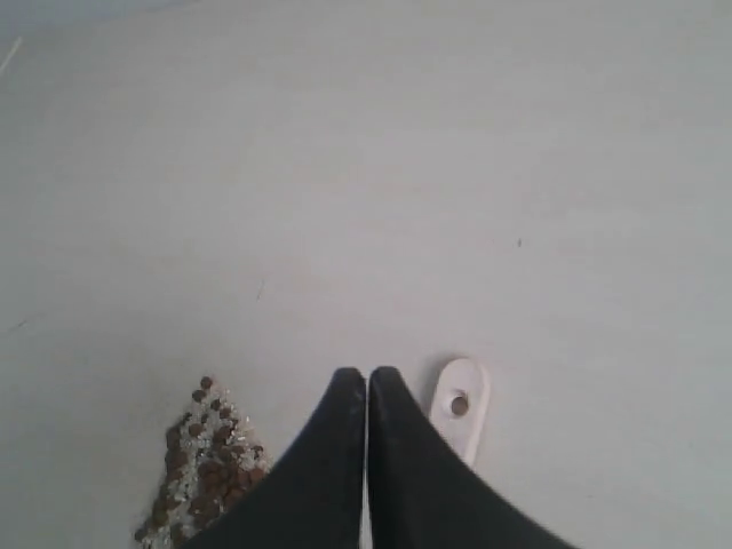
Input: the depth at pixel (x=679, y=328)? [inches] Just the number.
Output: 10.1
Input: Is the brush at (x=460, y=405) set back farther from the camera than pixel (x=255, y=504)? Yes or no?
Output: yes
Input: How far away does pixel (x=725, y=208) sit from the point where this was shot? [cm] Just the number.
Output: 26.8
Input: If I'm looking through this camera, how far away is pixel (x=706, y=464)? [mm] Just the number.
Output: 231
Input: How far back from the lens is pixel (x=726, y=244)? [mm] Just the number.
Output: 262
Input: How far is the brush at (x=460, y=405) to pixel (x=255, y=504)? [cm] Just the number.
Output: 23.2
